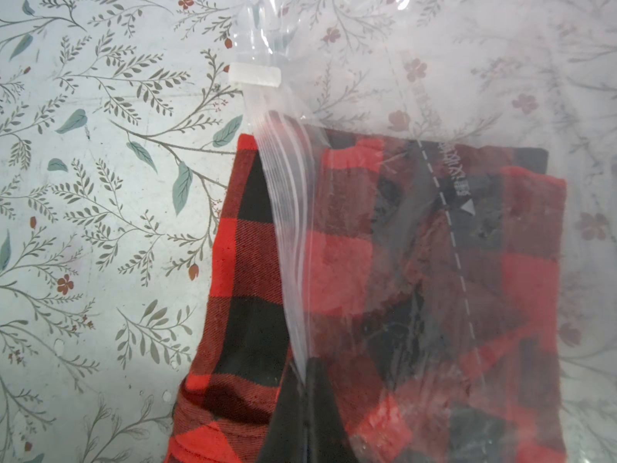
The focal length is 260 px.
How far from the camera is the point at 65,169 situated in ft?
0.720

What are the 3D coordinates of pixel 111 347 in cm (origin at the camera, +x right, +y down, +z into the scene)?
(-14.1, 7.7, 18.4)

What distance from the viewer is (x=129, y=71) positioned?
0.229m

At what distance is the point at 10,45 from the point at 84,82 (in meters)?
0.112

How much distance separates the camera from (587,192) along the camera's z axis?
0.519ft

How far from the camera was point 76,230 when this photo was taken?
20.6 cm

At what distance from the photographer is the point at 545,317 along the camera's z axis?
0.148 m

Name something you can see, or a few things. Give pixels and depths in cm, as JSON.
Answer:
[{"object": "vacuum bag", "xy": [599, 121], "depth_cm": 16.5}]

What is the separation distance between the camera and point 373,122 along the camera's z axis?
0.599ft

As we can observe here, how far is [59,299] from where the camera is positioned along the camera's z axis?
0.197m

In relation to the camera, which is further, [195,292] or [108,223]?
[108,223]

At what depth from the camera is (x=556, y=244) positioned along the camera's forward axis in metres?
0.154

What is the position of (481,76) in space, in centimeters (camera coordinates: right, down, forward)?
(12.1, -10.0, 18.1)

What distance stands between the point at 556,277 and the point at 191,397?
8.46 inches

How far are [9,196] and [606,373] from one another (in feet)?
1.448

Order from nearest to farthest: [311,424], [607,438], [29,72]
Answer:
[311,424]
[607,438]
[29,72]

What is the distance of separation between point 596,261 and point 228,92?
0.268m

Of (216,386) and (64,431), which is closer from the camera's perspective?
(216,386)
